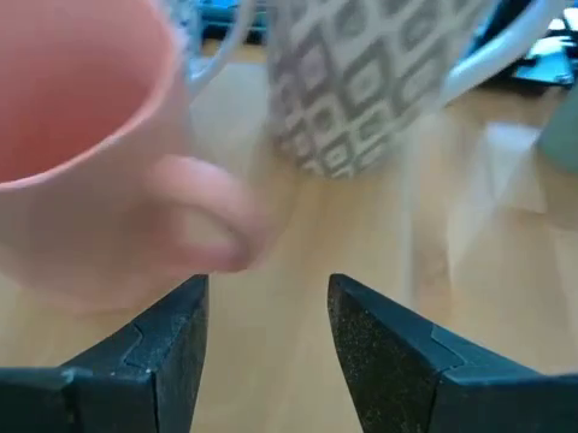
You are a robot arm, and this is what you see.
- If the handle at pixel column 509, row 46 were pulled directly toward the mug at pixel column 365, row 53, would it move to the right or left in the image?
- Left
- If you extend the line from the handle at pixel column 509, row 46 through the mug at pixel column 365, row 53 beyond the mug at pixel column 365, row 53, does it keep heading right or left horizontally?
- Left
